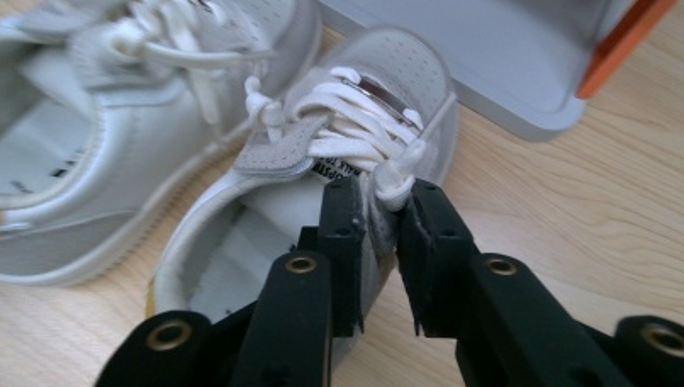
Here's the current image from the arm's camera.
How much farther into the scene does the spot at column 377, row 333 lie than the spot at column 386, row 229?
Roughly 4.9 cm
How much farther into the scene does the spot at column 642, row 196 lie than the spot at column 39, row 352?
Roughly 5.2 cm
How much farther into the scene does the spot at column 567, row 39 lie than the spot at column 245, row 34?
Roughly 6.6 cm
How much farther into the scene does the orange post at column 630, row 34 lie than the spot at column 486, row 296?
Roughly 10.3 cm
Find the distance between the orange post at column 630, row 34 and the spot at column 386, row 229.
Roughly 16.0 cm
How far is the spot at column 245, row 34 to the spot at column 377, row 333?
Roughly 12.4 cm
